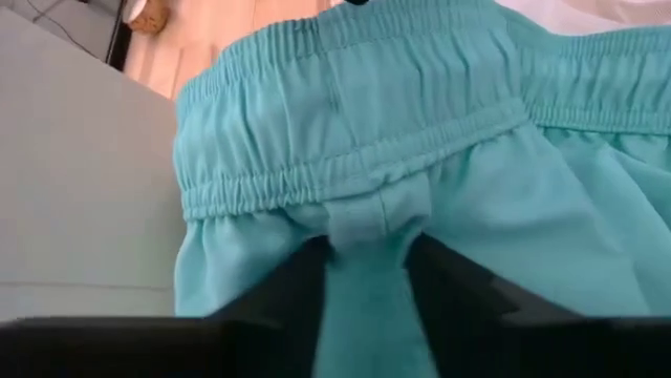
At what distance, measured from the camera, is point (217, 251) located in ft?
0.333

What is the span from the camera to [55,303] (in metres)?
0.182

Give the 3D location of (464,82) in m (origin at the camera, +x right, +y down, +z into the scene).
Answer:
(0.040, -0.035, 0.107)

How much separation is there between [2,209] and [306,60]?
6.90 inches

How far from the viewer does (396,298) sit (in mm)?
112

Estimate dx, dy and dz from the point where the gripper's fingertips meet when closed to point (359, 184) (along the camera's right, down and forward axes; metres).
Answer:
(-0.004, -0.021, -0.015)

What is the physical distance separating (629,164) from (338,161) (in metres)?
0.132

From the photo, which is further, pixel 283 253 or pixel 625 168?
pixel 625 168

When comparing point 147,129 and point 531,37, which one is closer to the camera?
point 531,37

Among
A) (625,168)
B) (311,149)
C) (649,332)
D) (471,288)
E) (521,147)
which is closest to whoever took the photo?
(649,332)

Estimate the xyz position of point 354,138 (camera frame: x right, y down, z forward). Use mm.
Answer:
(5, -16, 97)

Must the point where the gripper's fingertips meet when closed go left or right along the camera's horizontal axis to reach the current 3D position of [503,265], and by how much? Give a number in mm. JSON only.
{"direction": "right", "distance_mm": 46}

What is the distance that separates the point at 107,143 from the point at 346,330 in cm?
19.4

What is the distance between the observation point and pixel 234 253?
0.098 m

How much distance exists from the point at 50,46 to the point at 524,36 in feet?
0.817

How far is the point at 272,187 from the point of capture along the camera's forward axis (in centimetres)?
9.8

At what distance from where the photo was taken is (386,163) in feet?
0.320

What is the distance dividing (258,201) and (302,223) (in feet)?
0.047

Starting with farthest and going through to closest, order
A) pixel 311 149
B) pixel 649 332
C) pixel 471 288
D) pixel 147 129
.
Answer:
1. pixel 147 129
2. pixel 311 149
3. pixel 471 288
4. pixel 649 332

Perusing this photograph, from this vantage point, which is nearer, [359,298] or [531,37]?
[359,298]

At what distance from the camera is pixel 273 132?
0.097 meters

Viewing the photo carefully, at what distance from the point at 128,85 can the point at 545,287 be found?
0.262 meters

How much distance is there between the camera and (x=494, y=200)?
0.370 ft

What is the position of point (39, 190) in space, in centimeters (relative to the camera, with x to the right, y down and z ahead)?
(-15.8, -0.1, 17.8)

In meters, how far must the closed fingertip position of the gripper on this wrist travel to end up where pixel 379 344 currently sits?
0.033

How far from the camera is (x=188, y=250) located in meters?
0.109

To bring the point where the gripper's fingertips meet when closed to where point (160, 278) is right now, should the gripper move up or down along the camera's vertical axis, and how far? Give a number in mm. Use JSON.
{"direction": "down", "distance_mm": 42}
